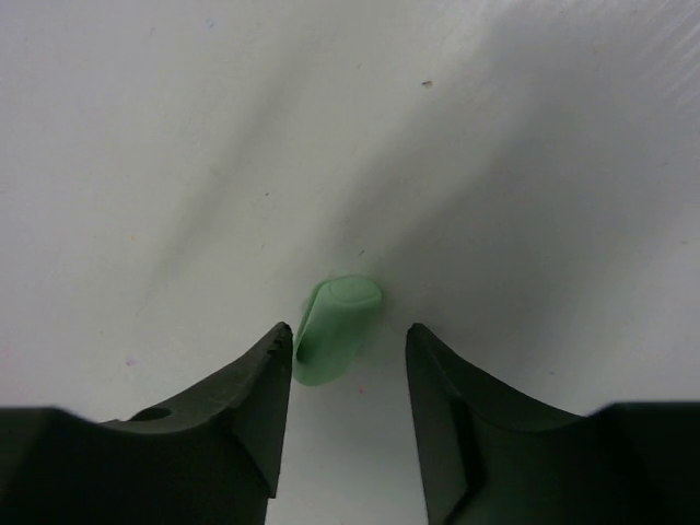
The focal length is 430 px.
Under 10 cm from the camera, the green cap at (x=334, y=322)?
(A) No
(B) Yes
A
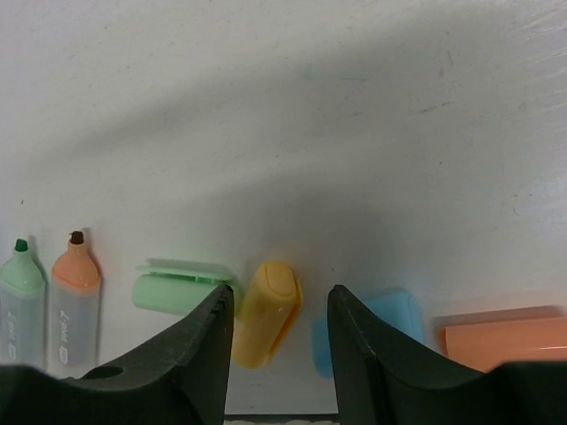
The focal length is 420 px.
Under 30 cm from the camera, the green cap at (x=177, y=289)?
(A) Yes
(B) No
A
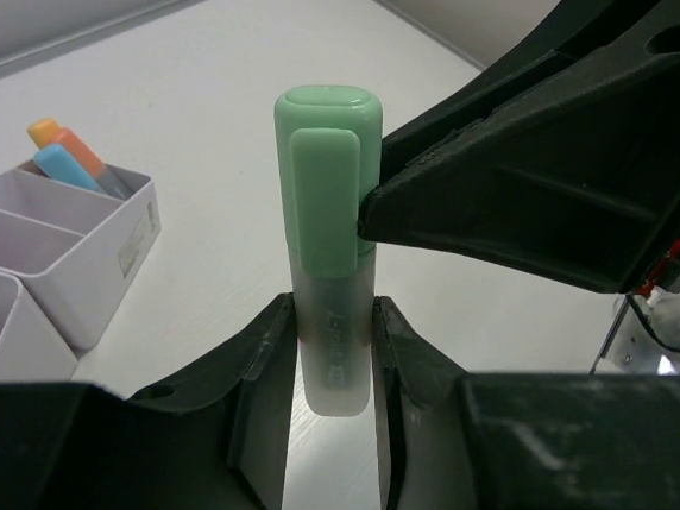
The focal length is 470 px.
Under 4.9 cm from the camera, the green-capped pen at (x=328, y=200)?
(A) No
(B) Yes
A
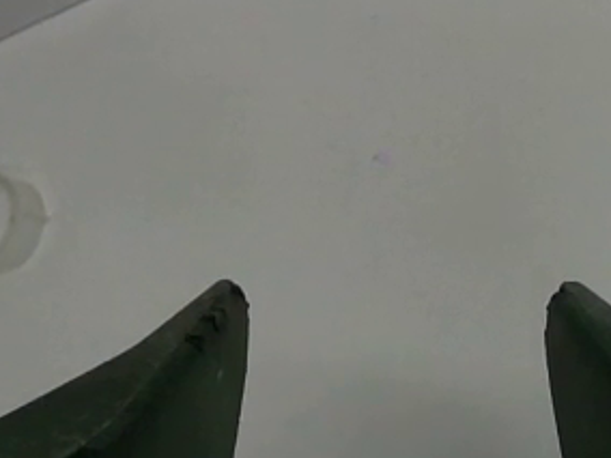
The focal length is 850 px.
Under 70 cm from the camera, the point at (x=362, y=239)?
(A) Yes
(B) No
A
